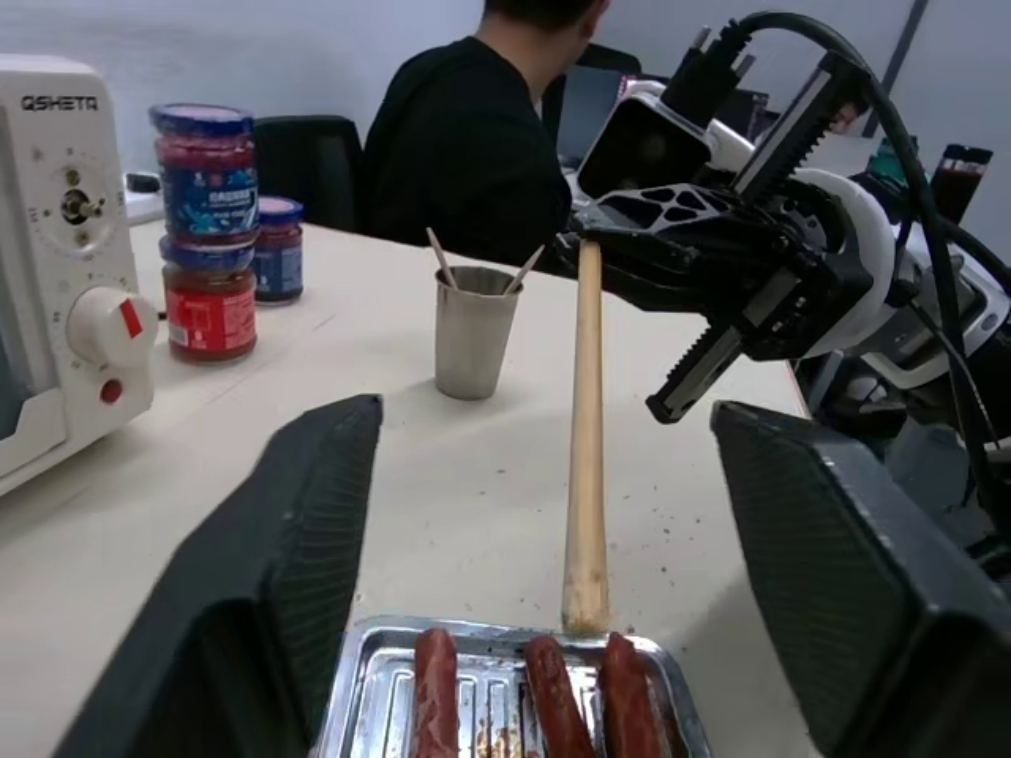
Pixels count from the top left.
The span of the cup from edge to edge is 2.0 inches.
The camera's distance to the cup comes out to 17.2 inches.
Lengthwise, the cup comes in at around 3.9 inches.
